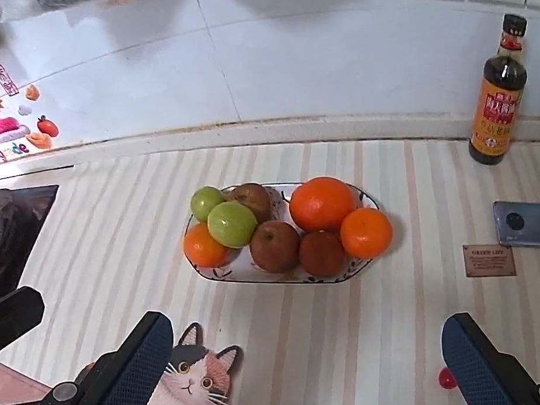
1. If the glossy orange near (365, 229) and the phone were packed into a tray keeping their left-to-right order from the photo, which end would the phone go in, left or right?
right
2. If a cursor moved straight across the picture from right to left, would it pass the phone before the glossy orange near (365, 229)?
yes
3. With y measured upward from the image's bottom edge, is the y of the small brown card near (485, 261) less than the y of the soy sauce bottle near (505, 73)?
yes
